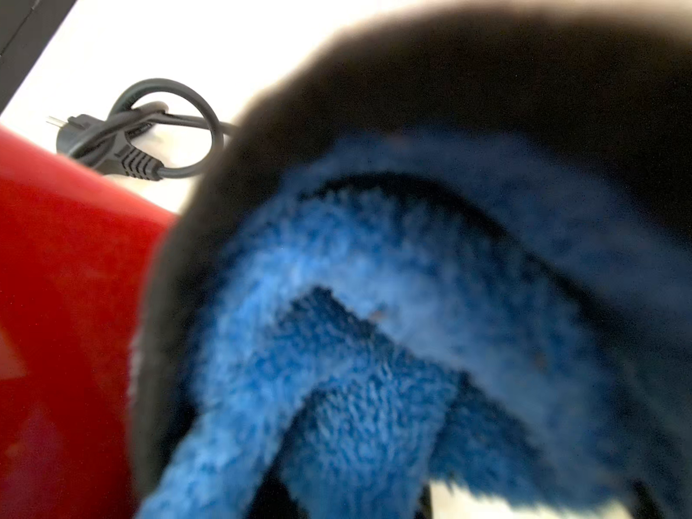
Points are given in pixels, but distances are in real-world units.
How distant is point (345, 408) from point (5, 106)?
Roughly 15 inches.
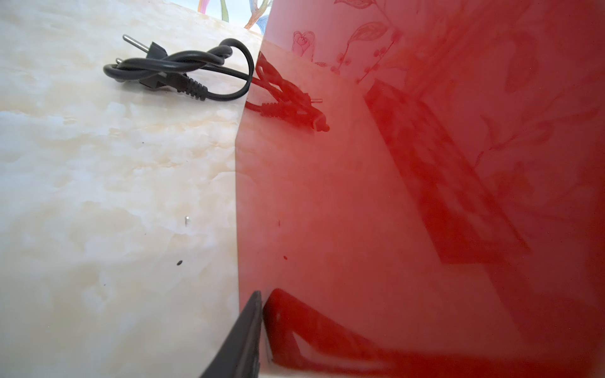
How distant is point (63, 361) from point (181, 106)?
Roughly 7 inches.
